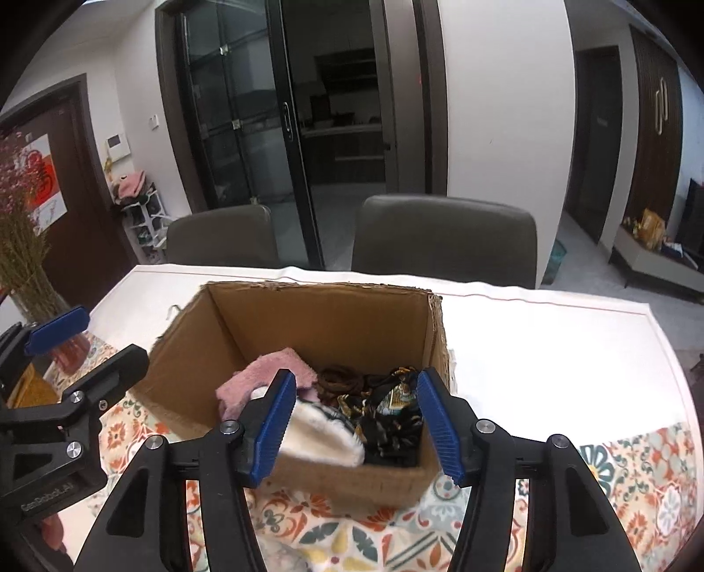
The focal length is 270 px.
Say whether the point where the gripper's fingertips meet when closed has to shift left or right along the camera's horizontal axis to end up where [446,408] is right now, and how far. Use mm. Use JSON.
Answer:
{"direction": "right", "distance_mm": 30}

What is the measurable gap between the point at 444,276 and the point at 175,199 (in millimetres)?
1816

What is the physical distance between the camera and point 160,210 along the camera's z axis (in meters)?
1.480

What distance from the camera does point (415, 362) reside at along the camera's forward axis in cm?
26.9

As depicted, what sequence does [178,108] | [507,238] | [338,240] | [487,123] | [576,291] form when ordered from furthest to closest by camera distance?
[338,240] > [576,291] > [178,108] > [487,123] > [507,238]

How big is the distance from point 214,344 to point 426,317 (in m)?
0.223

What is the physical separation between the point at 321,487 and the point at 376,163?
3.211m

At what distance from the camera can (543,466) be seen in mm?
57

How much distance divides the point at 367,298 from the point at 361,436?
0.116 meters

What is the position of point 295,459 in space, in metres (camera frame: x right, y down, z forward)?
(-0.031, 0.079, 0.118)

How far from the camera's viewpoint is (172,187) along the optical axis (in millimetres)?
1393

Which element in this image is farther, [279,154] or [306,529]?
[279,154]

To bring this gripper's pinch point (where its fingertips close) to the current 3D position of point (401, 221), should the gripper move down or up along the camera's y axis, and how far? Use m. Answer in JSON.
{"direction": "up", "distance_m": 0.194}

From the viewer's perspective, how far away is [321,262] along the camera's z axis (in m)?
1.716

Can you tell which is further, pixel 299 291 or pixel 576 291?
pixel 576 291

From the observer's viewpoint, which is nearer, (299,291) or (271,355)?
(299,291)

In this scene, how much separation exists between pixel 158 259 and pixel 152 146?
814 millimetres

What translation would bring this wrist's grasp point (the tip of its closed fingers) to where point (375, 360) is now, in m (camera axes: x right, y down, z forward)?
(0.018, 0.023, 0.148)

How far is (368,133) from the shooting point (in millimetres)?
2637

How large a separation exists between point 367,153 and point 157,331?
3012mm

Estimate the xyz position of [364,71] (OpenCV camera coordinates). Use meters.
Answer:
(0.095, -2.654, 2.274)

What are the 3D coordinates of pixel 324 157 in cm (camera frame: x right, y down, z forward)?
(-39.0, -176.1, 294.1)

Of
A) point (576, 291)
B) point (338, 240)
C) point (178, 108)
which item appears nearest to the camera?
point (178, 108)

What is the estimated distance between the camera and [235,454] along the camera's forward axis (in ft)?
0.213

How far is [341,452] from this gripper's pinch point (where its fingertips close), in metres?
0.080

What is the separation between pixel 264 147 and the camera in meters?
1.250

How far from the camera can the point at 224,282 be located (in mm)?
253
